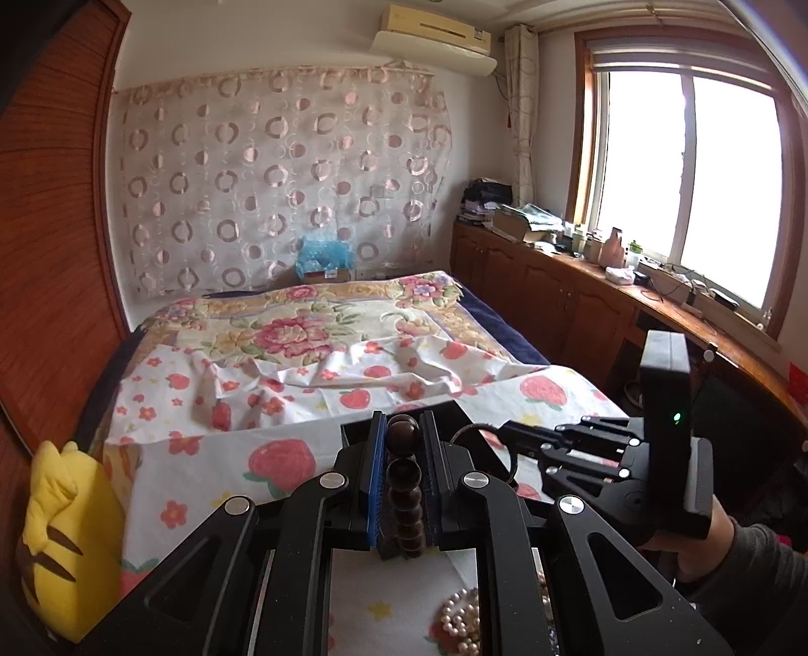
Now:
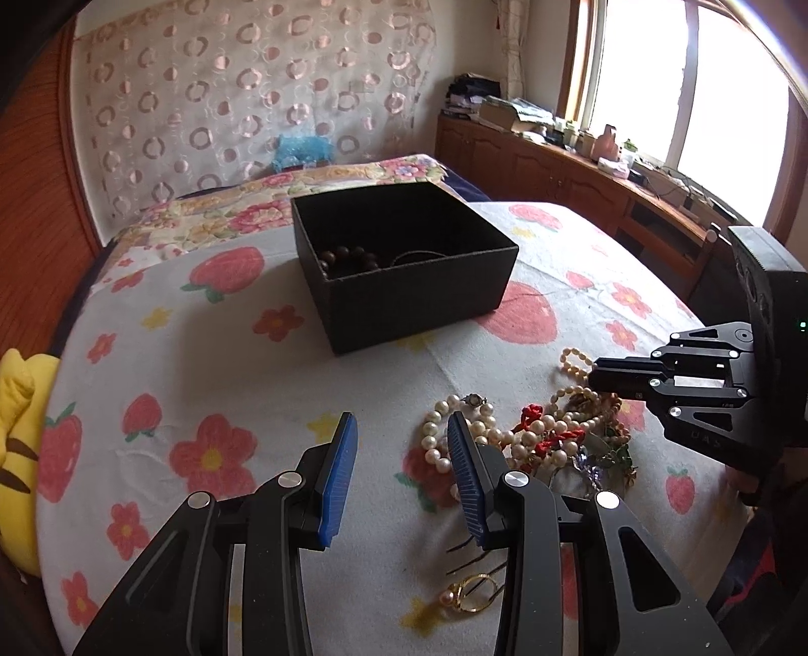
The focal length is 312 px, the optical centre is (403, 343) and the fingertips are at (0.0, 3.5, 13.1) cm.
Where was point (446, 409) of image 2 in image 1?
[457, 598]
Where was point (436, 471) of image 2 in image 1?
[449, 635]
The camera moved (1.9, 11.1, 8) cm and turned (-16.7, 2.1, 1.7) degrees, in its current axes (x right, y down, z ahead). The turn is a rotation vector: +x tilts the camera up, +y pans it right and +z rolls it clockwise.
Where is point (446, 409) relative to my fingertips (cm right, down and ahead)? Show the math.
In image 1: (457, 598)
Lens distortion: too large to triangulate
Depth ≈ 16.4 cm
Right of the camera = (x - centre x) · depth / focal length = (446 - 403) · 16.4 / 312 = 2.3 cm
Down from the camera = (y - centre y) · depth / focal length = (409 - 343) · 16.4 / 312 = 3.5 cm
From the fingertips = (right, down, depth) - fingertips = (2.3, 3.5, 16.4) - (0.0, 3.5, 13.1) = (2.3, 0.0, 3.3) cm
Is that point where the fingertips would close? no
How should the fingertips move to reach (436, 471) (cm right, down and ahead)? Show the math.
In image 1: (449, 635)
Lens distortion: too large to triangulate
Depth ≈ 14.5 cm
Right of the camera ≈ 1.6 cm
Down from the camera ≈ 6.3 cm
From the fingertips = (right, down, depth) - fingertips = (1.6, 6.3, 14.5) - (0.0, 3.5, 13.1) = (1.6, 2.8, 1.4) cm
Is that point where the fingertips would close? no
